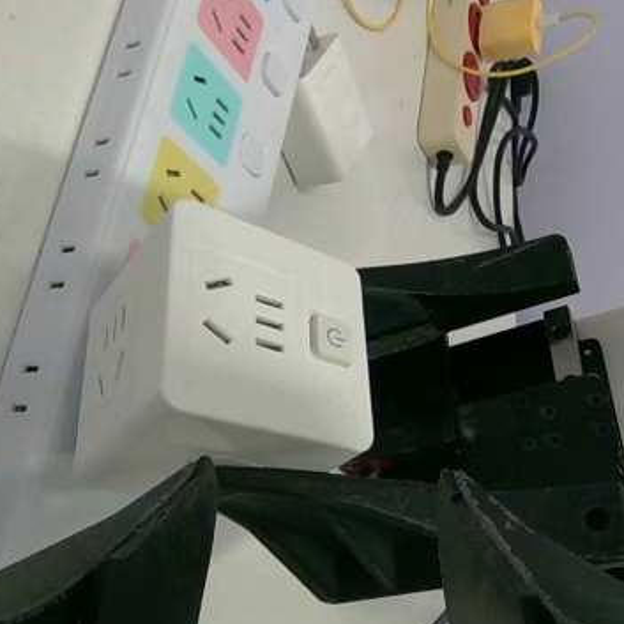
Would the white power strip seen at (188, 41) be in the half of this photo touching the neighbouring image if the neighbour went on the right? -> No.
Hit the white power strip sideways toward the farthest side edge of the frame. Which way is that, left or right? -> Right.
